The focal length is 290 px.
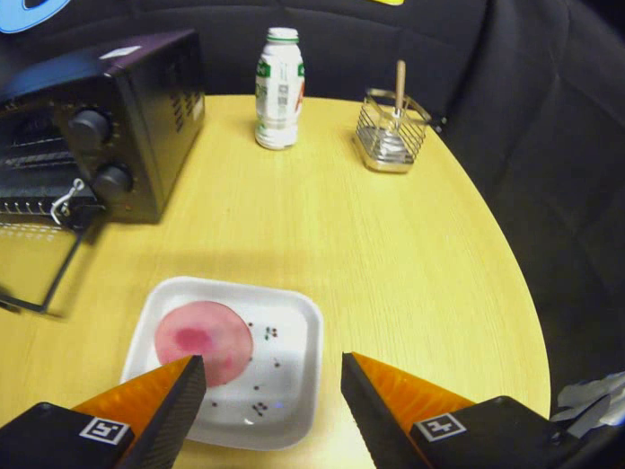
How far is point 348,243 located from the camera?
1.004 ft

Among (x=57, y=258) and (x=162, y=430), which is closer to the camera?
(x=162, y=430)

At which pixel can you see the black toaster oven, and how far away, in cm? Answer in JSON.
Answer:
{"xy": [89, 134], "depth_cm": 16.5}

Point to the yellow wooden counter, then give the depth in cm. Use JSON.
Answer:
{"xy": [395, 265], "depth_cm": 29.4}

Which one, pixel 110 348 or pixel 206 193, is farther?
pixel 206 193

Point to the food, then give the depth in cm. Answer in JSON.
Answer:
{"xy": [204, 340], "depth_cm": 21.4}

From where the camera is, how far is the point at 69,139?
172 mm

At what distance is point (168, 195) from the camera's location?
32.2 centimetres

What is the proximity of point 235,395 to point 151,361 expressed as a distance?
7.7 cm

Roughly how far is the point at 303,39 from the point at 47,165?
0.61m

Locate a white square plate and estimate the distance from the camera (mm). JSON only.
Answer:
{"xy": [287, 408], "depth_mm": 188}

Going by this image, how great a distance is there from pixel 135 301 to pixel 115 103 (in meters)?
0.20

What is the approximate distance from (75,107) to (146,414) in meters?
0.24

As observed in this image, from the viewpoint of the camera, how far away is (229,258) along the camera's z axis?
0.28m

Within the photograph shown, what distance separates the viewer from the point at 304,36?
0.54 meters

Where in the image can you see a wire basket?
(391, 134)

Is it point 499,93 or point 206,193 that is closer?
point 206,193

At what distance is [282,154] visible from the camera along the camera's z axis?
403 mm

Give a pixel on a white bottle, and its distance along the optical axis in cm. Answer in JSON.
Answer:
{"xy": [279, 89], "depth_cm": 32.9}

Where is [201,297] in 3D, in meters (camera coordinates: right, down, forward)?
(-0.096, 0.064, 0.239)

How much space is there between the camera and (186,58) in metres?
0.26

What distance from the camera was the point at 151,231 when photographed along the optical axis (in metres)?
0.28

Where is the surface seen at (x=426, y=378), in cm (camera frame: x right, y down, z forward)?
(10.4, 14.2, 21.5)
